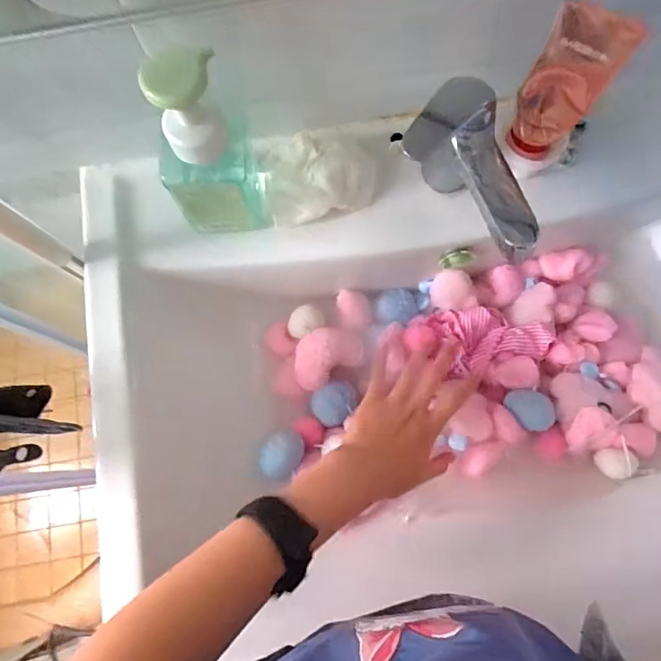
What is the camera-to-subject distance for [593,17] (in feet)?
1.111

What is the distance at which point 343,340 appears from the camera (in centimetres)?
53.1

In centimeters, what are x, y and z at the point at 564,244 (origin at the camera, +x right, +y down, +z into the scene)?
(26.8, -9.8, 57.2)

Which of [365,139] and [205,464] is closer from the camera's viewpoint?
[205,464]

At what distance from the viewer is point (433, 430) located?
433 mm

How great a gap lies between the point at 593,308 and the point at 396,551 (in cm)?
33.1

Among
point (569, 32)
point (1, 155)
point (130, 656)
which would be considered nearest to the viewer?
point (130, 656)

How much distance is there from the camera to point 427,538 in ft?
1.638

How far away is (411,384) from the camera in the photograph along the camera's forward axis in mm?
456

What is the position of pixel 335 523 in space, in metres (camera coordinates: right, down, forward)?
(0.004, 0.138, 0.357)

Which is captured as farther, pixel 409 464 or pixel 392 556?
pixel 392 556

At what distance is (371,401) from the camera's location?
1.475 ft

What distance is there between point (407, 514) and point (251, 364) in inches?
8.65

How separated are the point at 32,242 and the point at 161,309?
12.1 cm

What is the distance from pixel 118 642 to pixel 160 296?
1.004ft

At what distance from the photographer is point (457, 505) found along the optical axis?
1.665 feet

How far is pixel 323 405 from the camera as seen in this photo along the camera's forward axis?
0.520 meters

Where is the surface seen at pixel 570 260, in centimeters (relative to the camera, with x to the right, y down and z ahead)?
(26.0, -7.5, 54.1)

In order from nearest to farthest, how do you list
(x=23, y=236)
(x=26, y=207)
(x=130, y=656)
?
(x=130, y=656) < (x=23, y=236) < (x=26, y=207)

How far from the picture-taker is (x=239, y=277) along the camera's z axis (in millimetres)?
536

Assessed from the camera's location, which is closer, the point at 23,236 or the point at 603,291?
the point at 23,236

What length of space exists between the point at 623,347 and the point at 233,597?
17.68 inches

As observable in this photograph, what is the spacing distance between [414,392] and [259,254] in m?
0.228
